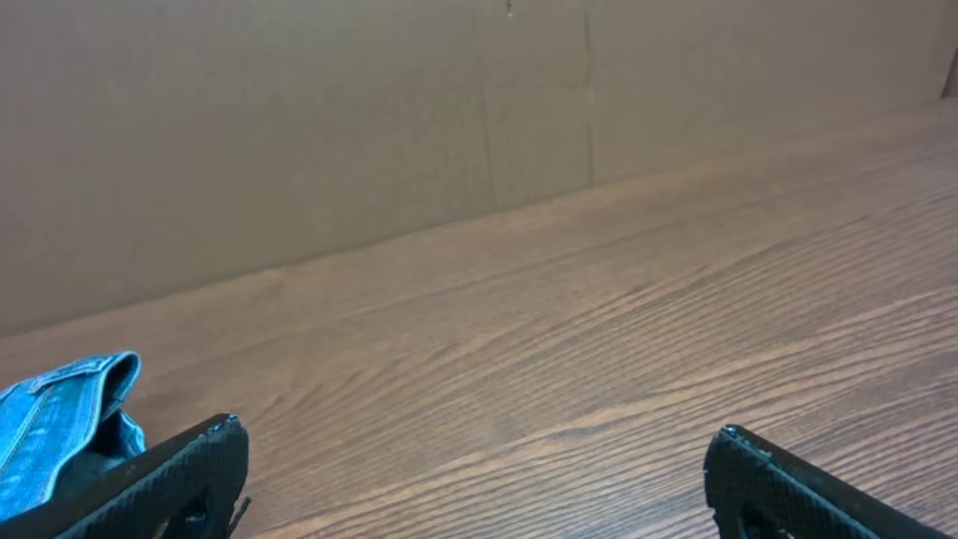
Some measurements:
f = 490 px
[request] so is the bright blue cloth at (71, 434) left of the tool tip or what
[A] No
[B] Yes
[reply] B
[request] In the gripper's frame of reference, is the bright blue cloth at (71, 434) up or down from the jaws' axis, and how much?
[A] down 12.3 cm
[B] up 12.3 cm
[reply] A
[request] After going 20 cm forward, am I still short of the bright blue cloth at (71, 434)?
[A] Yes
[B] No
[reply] B
